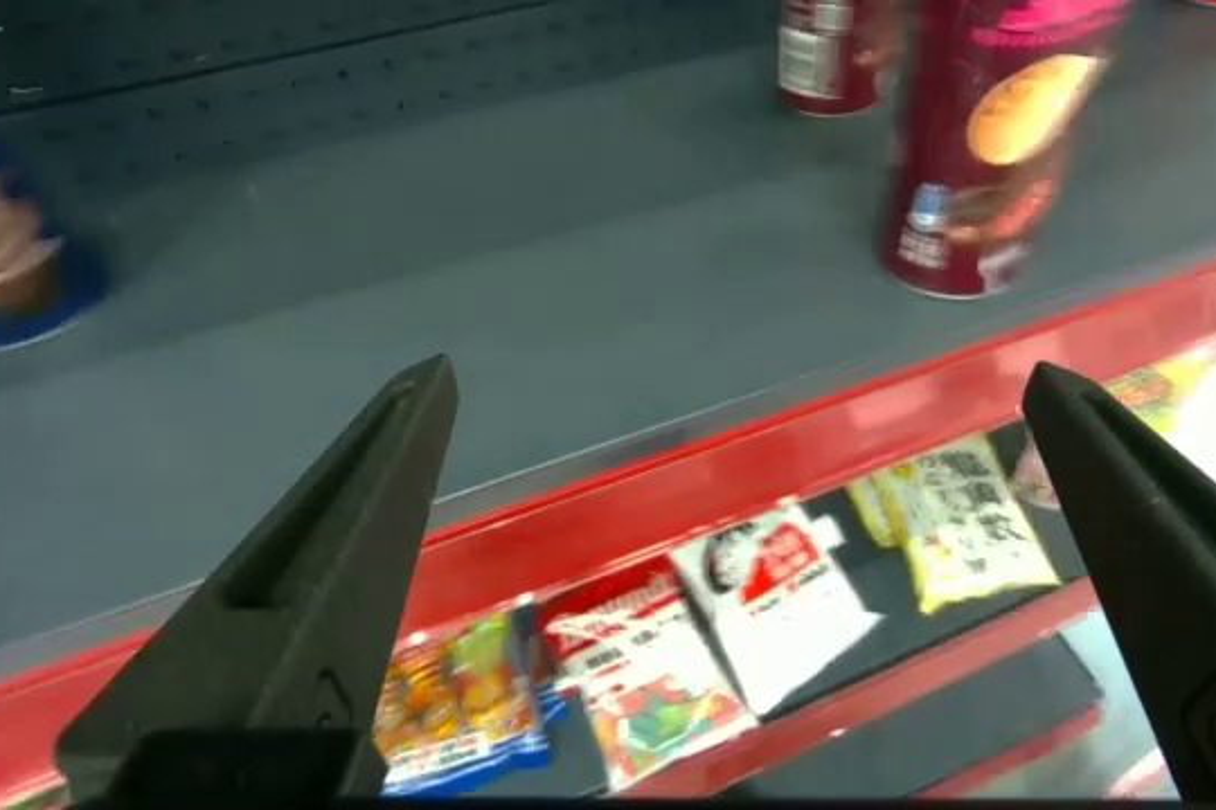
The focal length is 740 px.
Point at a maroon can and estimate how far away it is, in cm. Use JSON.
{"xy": [1014, 55], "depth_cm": 23.8}
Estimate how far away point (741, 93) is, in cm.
45.4
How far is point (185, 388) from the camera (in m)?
0.313
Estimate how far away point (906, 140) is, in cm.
28.5
